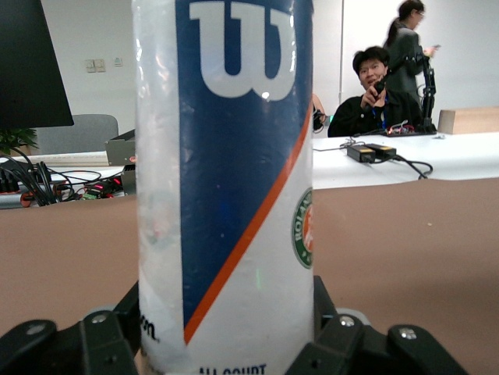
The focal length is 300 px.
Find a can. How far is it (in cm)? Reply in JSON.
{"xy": [224, 129], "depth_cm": 9.3}
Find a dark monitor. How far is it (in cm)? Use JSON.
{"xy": [33, 101], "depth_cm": 80.3}
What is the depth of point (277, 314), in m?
0.103
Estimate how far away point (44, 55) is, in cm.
76.8
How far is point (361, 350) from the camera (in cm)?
9.9
